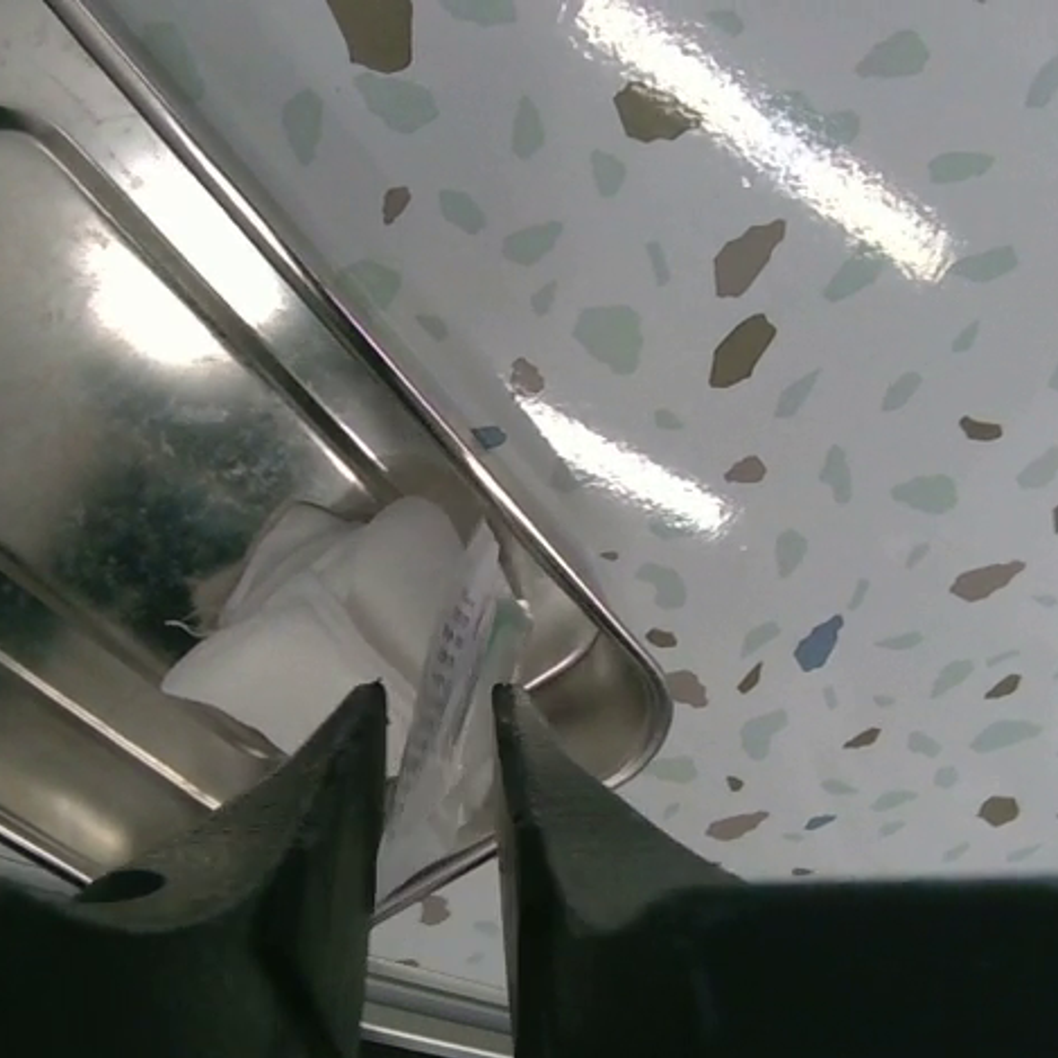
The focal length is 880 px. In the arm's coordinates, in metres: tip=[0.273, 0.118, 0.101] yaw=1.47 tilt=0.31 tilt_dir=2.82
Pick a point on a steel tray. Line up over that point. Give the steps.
Steel tray: pixel (641, 718)
Where the gripper would land: (429, 465)
Gap right in the picture ~ 0.052 m
Gap up in the picture ~ -0.055 m
Picture right, in the arm's axes = (cos(yaw), sin(yaw)) = (cos(1.47), sin(1.47)) = (0.101, 0.995)
Picture up, in the arm's axes = (-sin(yaw), cos(yaw)) = (-0.995, 0.101)
Move = gap right * picture right + gap up * picture up = 0.052 * (0.101, 0.995) + (-0.055) * (-0.995, 0.101) = (0.060, 0.046) m
Goal = tip + move = (0.273, 0.118) + (0.060, 0.046) = (0.333, 0.164) m
Distance to move = sqrt(0.060**2 + 0.046**2) = 0.076 m
Already lined up (within 0.02 m)? 0.076 >= 0.02, so no
